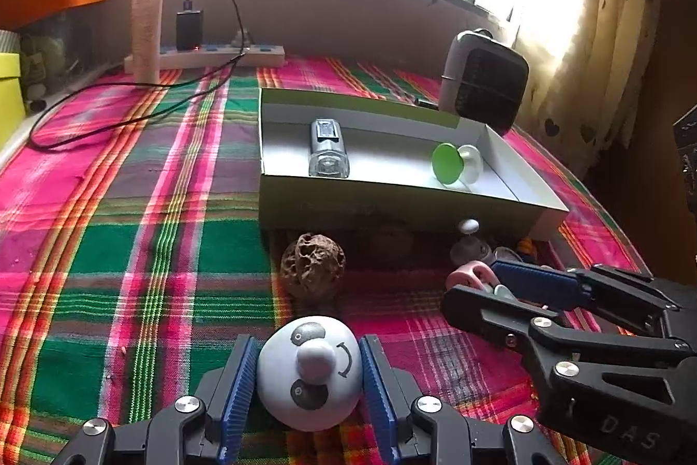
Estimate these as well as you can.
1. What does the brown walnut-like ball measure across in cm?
3 centimetres
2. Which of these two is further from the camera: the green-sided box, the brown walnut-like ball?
The green-sided box
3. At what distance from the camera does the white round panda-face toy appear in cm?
10 centimetres
